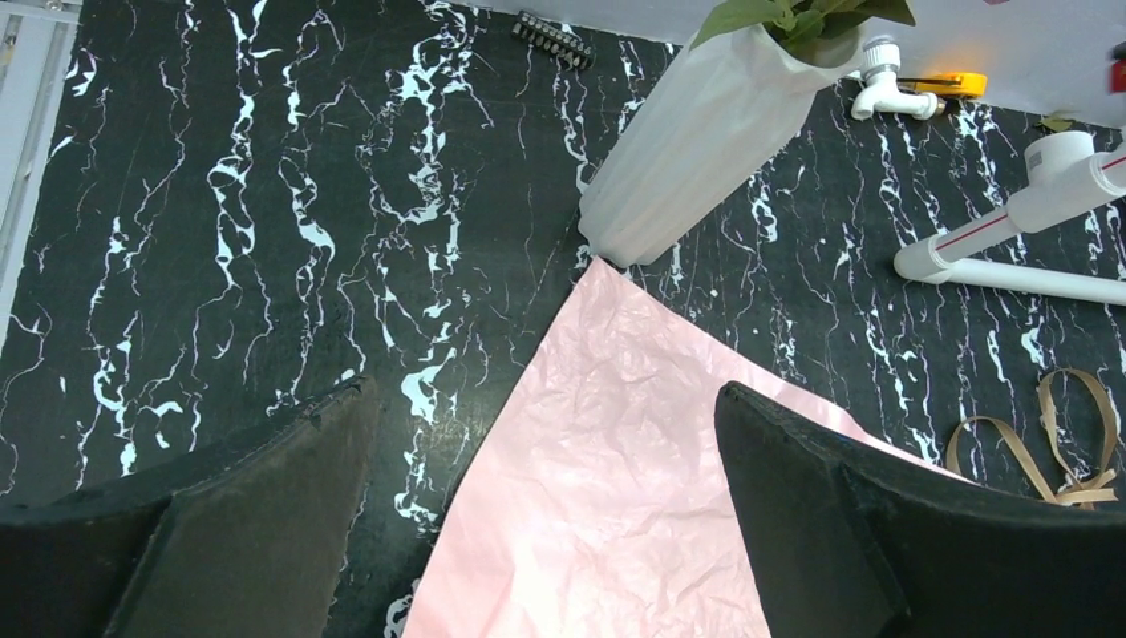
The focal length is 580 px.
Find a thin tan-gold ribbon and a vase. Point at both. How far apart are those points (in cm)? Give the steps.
Thin tan-gold ribbon: at (1085, 492), depth ≈ 54.0 cm
Vase: at (725, 109), depth ≈ 29.4 cm
Difference across the image ≈ 49.8 cm
Depth difference = 54.0 - 29.4 = 24.6 cm
Straight-line distance = √(difference across the image² + depth difference²) = √(49.8² + 24.6²) = 55.5 cm
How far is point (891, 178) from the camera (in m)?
0.589
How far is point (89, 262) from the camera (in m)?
0.379
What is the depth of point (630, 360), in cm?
45.7
